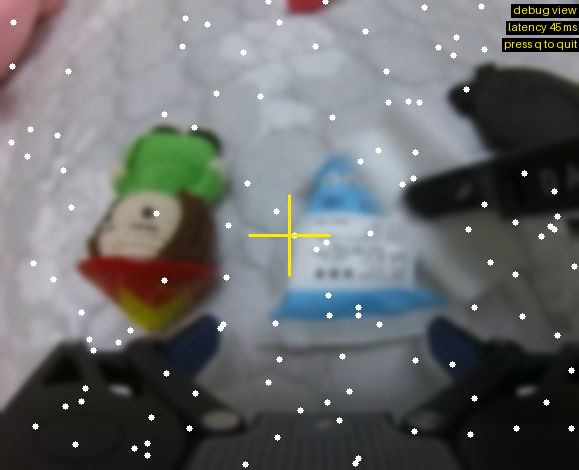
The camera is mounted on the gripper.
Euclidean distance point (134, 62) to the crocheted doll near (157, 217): 236 mm
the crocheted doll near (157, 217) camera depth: 165 mm
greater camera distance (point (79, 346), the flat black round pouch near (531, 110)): the flat black round pouch near (531, 110)
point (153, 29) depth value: 322 mm
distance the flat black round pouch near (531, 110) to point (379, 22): 167 mm
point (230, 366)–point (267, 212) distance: 95 mm
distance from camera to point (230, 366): 184 mm
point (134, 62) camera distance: 301 mm
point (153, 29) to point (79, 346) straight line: 364 mm
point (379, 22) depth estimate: 282 mm
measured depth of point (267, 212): 217 mm
